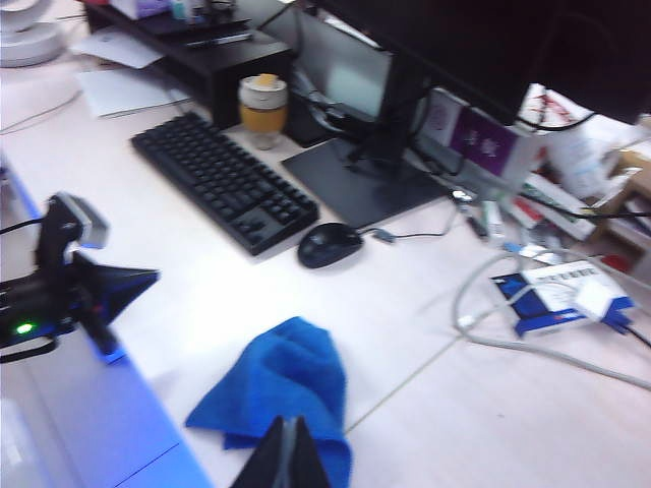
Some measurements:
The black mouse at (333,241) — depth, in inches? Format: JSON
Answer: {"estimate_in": 26.7}
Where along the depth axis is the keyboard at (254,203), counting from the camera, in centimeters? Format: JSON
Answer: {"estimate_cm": 72.5}
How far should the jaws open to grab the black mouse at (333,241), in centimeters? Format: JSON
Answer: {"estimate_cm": 5.9}
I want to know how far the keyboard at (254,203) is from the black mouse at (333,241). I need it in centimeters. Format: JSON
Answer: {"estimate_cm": 14.4}
